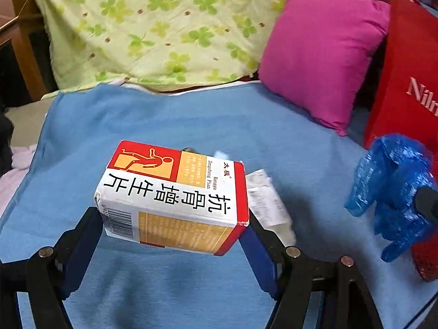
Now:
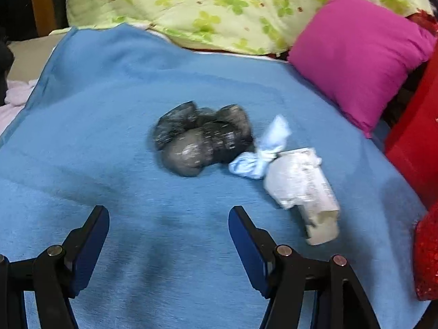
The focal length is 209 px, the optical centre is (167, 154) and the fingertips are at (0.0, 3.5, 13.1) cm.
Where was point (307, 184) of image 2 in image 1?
[255, 205]
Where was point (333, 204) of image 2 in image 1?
[284, 217]
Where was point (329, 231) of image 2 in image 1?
[287, 241]
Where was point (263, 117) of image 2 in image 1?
[228, 147]
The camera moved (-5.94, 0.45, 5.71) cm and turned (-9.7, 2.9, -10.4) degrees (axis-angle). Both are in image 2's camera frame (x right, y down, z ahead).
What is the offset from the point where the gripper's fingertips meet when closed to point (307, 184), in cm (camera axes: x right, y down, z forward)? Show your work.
In image 1: (255, 205)
Lens distortion: too large to triangulate
Depth ≈ 18.2 cm
Right of the camera ≈ 14.8 cm
Down from the camera ≈ 3.1 cm
From the fingertips = (right, down, depth) - fingertips = (14.8, 3.1, 18.2) - (0.0, 3.5, 13.1) = (14.8, -0.4, 5.1) cm
Would the fingertips close on that exact spot? no
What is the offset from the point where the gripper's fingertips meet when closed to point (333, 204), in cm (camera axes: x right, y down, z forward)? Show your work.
In image 1: (284, 217)
Lens distortion: too large to triangulate
Depth ≈ 16.6 cm
Right of the camera ≈ 17.8 cm
Down from the camera ≈ 5.3 cm
From the fingertips = (right, down, depth) - fingertips = (17.8, 5.3, 16.6) - (0.0, 3.5, 13.1) = (17.8, 1.8, 3.5) cm
Would the fingertips close on that exact spot? no
